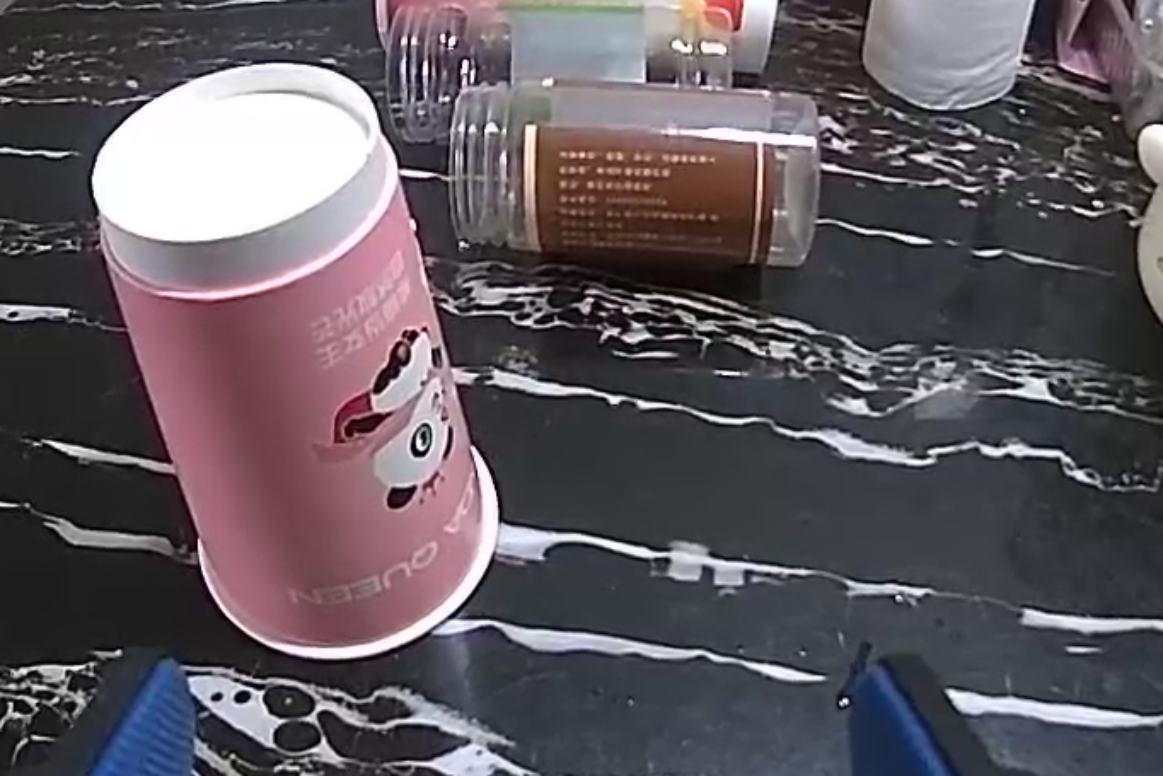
Query: Where should a text box go to avoid covering the cup, right or left?
Result: Right.
Query: Sliding the cup straight sideways out of the frame, which way is the longer trip, left or right?
Result: Right.
